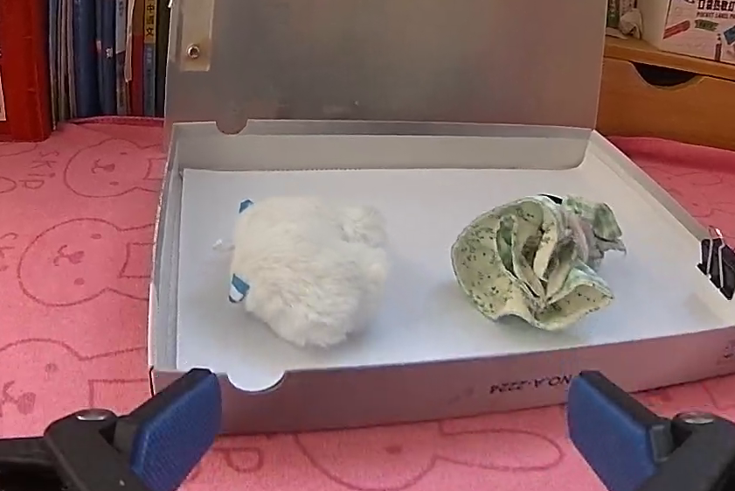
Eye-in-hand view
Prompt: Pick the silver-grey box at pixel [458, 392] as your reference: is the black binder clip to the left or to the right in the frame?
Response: Right

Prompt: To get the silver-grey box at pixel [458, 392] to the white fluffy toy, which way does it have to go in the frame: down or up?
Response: Up

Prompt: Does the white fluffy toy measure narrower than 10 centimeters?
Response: Yes

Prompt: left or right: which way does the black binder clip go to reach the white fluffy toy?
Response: Left

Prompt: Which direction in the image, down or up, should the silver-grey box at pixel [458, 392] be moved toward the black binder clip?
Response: Up

